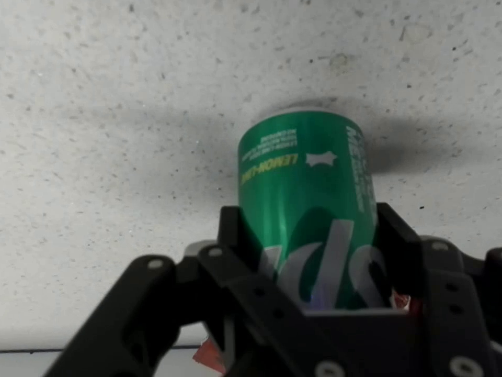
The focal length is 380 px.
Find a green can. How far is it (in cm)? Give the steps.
Pixel: (306, 192)
Opposite edges: (244, 221), (375, 202)
Apparent span = √((375 − 244)² + (221 − 202)²) = 132 px
Real span ≈ 5.1 cm
Distance = focal length × real span ÷ apparent span = 380 × 5.1 ÷ 132 = 14.7 cm
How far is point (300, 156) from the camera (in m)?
0.144
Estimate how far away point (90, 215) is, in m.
0.232
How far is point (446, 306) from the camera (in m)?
0.086
